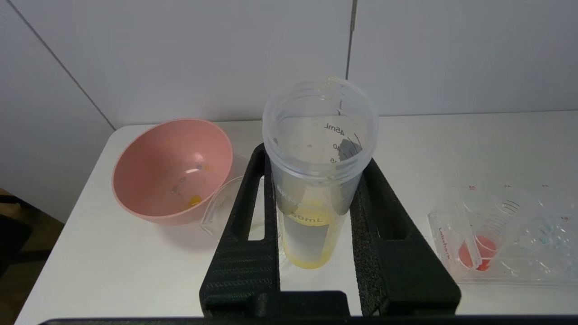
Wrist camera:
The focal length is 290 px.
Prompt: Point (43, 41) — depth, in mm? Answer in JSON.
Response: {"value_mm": 380}

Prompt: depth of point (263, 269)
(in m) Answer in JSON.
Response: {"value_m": 0.072}

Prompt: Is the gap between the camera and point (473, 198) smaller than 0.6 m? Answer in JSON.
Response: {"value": true}

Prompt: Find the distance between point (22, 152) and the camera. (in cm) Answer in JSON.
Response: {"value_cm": 58.4}

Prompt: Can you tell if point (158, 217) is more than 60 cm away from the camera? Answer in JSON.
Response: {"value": false}

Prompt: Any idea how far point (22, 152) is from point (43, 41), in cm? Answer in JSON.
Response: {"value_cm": 32.9}

